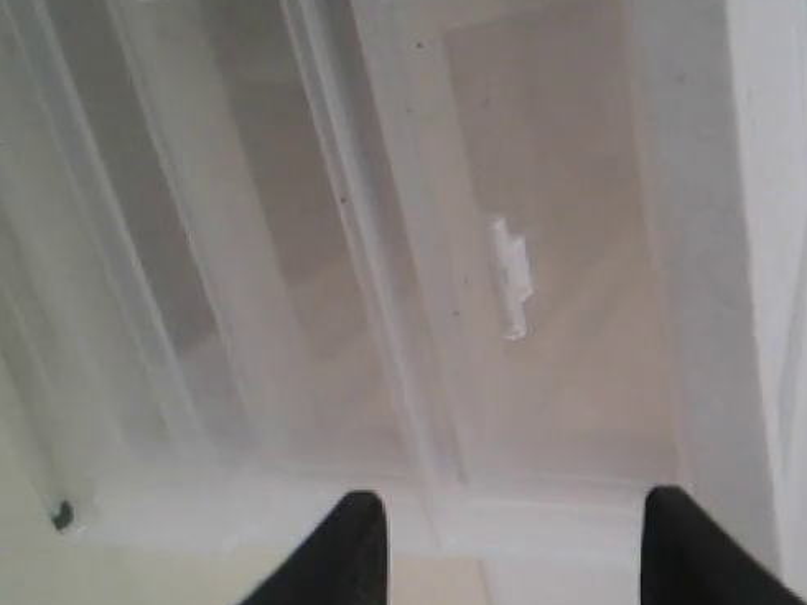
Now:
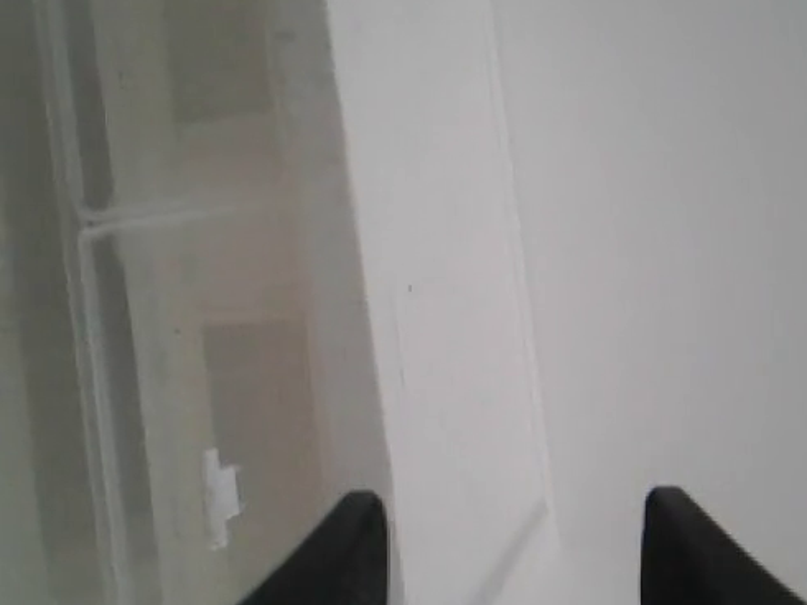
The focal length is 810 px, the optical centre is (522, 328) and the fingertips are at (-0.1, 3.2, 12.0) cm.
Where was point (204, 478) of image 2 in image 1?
[494, 255]
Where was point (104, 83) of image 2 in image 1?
out of view
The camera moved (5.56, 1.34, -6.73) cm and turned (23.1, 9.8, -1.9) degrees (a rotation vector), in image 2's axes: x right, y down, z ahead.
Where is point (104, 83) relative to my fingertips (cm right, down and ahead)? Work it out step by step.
Same point in image 1: out of view, so can't triangulate
Estimated depth ~ 25.7 cm
Right of the camera ~ -13.1 cm
Down from the camera ~ -7.7 cm
From the fingertips = (right, down, depth) - fingertips = (-13.1, -7.7, 25.7) - (-0.1, 3.2, 12.0) = (-13.0, -10.9, 13.7) cm
Between the fingers? no
